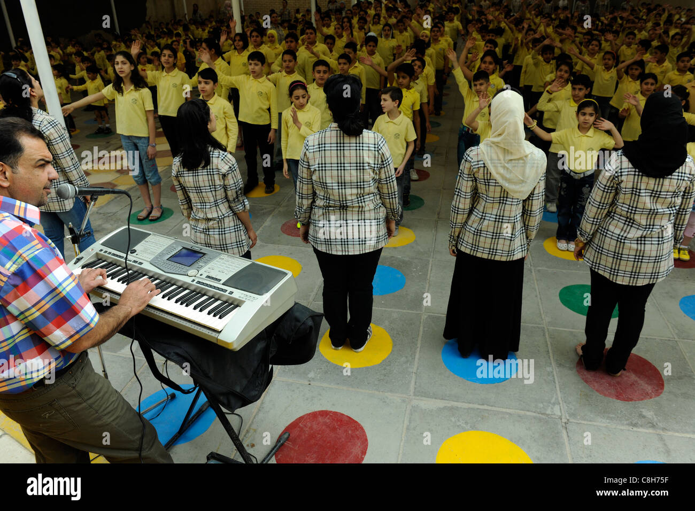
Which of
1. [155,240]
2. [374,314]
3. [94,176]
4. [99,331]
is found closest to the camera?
[99,331]

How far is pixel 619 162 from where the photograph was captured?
2.55 metres

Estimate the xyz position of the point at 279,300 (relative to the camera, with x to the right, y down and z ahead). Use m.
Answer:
(-0.28, 0.18, 1.98)

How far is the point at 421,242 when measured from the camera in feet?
15.6

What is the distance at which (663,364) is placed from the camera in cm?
315

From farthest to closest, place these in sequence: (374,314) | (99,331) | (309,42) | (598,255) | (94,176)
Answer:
(309,42) > (94,176) > (374,314) > (598,255) > (99,331)

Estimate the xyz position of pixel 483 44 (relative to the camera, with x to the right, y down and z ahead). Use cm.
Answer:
(263, -408, 927)

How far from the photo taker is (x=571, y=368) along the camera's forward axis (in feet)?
10.3

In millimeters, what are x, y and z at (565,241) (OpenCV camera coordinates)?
(2106, -137, 4629)

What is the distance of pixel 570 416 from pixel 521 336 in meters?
0.76

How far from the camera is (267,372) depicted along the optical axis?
7.25ft

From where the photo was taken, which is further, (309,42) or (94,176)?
(309,42)

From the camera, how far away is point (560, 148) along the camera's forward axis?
4445 millimetres

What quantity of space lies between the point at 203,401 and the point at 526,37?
9391 mm

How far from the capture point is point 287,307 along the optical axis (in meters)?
2.06

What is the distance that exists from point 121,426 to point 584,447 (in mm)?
2295

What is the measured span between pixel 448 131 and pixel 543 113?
3100 mm

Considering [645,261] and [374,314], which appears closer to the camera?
[645,261]

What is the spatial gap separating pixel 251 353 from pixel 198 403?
3.61 ft

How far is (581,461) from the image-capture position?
249 centimetres

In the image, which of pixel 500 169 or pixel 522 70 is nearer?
pixel 500 169

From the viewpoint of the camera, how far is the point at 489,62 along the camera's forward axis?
5.33 meters

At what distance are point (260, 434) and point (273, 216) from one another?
3038 millimetres
